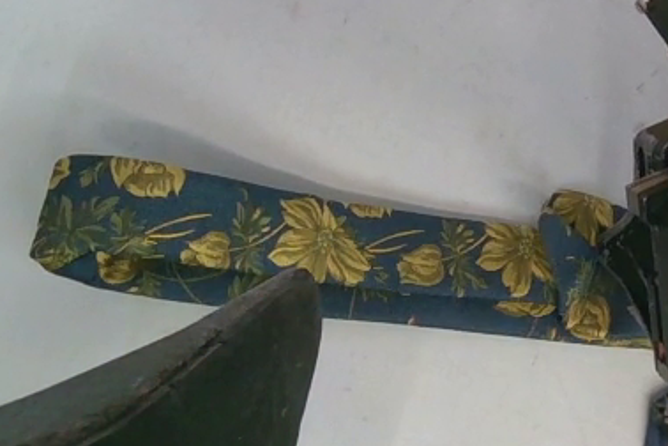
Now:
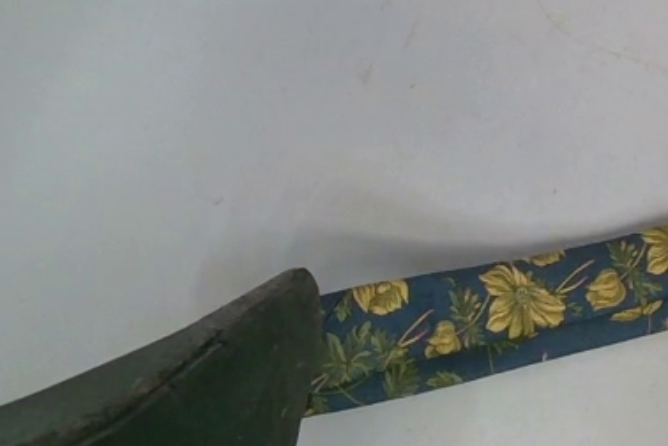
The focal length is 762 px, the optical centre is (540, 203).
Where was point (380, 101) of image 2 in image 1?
[311, 37]
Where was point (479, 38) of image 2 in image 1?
out of view
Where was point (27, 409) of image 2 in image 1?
on the gripper
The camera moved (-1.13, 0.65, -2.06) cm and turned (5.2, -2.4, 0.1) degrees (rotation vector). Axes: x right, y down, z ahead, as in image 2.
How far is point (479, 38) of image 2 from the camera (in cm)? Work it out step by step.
Match in image 1: out of view, so can't triangulate
Estimated depth ≈ 39.7 cm
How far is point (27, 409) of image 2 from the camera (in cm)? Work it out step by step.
Match in image 1: it moves with the camera, so can't triangulate
Estimated depth ≈ 8.3 cm
